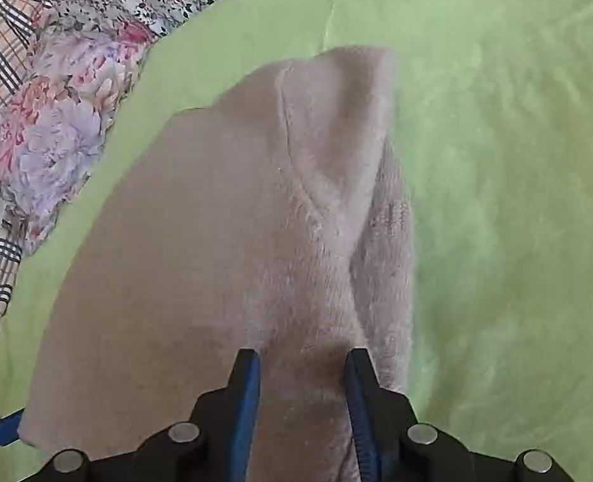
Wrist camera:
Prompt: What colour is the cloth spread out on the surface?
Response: Light green

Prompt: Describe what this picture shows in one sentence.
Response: A gripper with two dark fingers is over a folded beige-brown knitted piece of clothing lying on a green cloth, with floral and checked fabric at the upper left.

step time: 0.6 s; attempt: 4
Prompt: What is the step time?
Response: The step time is 0.6 s.

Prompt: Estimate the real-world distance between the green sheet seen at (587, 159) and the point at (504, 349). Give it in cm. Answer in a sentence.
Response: In the real scene, the green sheet seen at (587, 159) and the point at (504, 349) are separated by 10 centimeters, point to point.

